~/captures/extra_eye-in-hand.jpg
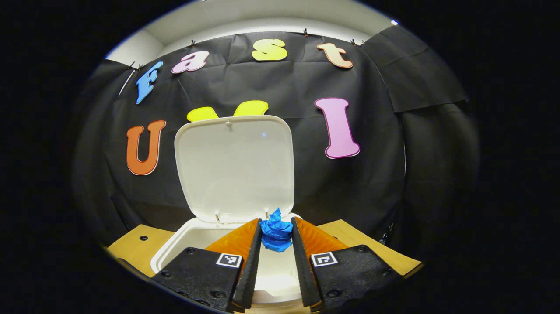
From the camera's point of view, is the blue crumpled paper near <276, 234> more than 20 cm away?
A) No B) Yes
A) No
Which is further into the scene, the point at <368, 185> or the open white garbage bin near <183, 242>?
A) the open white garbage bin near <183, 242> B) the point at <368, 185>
B) the point at <368, 185>
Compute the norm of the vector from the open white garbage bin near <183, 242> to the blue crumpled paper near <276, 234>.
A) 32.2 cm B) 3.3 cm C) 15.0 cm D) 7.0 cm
C) 15.0 cm
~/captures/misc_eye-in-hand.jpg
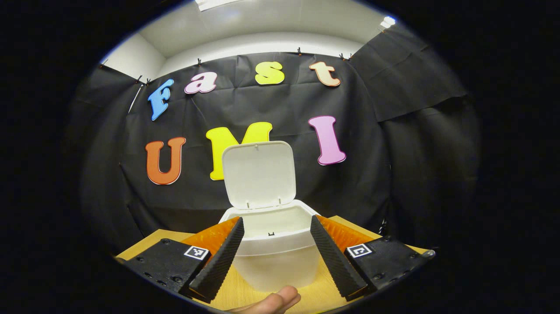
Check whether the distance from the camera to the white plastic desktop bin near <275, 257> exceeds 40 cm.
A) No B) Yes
A) No
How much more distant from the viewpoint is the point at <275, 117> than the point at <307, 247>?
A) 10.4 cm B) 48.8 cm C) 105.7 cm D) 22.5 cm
B) 48.8 cm
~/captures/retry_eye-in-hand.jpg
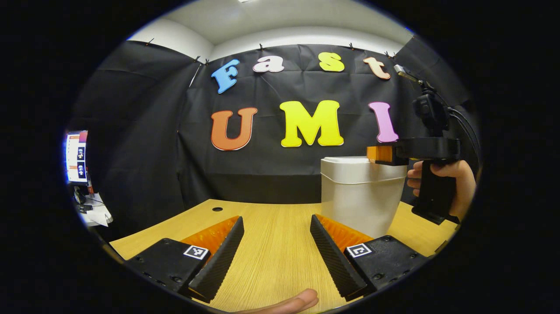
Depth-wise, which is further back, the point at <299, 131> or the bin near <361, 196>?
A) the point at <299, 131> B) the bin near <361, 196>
A) the point at <299, 131>
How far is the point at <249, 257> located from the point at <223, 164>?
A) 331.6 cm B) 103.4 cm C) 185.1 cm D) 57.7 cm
D) 57.7 cm
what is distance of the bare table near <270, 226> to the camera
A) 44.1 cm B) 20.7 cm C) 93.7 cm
A) 44.1 cm
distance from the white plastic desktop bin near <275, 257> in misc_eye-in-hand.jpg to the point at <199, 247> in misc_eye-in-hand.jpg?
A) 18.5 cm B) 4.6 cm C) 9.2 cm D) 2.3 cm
A) 18.5 cm
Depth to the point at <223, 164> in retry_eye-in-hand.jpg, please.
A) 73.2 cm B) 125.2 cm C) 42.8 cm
A) 73.2 cm
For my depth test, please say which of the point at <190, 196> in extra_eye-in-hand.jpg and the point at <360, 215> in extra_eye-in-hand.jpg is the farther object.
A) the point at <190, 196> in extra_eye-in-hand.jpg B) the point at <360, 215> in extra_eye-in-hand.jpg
B) the point at <360, 215> in extra_eye-in-hand.jpg
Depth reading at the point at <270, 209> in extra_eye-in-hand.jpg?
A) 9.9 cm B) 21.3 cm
B) 21.3 cm
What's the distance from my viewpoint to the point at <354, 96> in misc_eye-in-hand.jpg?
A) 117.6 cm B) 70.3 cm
B) 70.3 cm
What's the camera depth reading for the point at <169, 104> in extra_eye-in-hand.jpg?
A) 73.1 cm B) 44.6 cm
B) 44.6 cm
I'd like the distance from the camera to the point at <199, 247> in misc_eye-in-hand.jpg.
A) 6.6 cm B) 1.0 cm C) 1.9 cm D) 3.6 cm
A) 6.6 cm
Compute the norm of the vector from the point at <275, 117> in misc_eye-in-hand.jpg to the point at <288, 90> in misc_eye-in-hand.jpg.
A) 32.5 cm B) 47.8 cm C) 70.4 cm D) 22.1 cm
D) 22.1 cm
